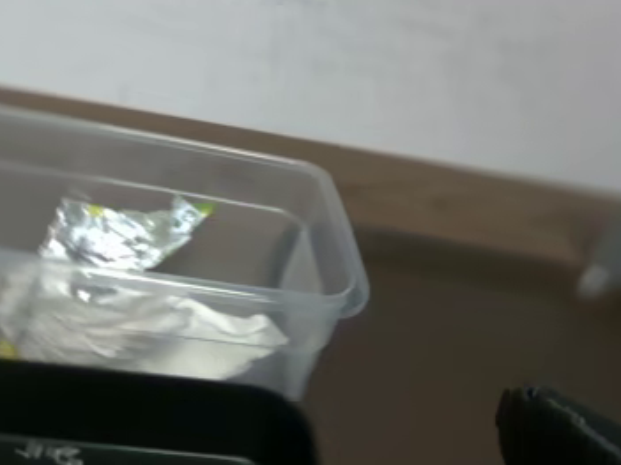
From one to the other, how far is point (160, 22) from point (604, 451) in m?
0.547

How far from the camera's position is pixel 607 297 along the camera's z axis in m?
0.510

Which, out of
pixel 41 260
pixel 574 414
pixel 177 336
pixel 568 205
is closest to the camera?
pixel 574 414

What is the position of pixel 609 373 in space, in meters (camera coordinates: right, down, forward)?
(0.202, 0.096, 0.427)

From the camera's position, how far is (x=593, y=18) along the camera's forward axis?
609mm

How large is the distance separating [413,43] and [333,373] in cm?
37.9

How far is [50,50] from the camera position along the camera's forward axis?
0.534 metres

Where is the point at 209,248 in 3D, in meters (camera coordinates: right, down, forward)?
(-0.066, 0.010, 0.366)

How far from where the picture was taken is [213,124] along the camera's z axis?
602mm

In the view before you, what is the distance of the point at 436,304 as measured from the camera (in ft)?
1.432

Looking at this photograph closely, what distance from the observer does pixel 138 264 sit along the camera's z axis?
30.6 centimetres

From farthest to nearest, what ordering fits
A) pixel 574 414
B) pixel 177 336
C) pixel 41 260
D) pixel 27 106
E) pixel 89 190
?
pixel 27 106, pixel 89 190, pixel 177 336, pixel 41 260, pixel 574 414

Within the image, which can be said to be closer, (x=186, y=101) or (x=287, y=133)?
(x=186, y=101)

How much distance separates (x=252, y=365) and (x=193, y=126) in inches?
14.67

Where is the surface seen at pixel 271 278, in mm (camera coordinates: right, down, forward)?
(-26, 30, 373)

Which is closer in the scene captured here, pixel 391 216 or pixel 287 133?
pixel 391 216

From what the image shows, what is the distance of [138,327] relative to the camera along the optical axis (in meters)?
0.247

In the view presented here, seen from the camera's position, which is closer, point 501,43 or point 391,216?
point 391,216

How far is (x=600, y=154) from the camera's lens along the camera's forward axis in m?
0.699

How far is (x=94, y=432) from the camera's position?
0.256 meters

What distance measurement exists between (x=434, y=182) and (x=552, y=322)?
0.208 meters

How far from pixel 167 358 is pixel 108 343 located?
2.8cm

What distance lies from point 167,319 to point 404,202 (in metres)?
0.359
